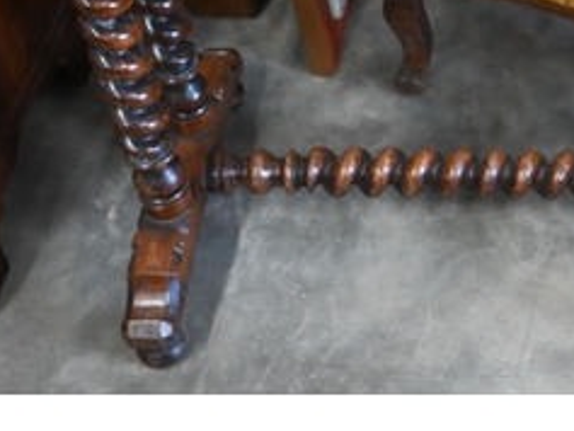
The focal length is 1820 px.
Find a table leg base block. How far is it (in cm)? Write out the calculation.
Location: (180, 231)
Opposite edges: (141, 361), (226, 52)
Size in pixels = √((226 − 141)² + (361 − 52)²) = 320 px
Physical size ≈ 35.7 cm
Depth = focal length × physical size / size in pixels = 1820 × 35.7 / 320 = 203.0 cm
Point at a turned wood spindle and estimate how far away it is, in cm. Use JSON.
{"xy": [449, 173], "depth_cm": 205.4}
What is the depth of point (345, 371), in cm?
200.2
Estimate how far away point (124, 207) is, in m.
2.195
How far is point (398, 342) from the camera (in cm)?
202.3
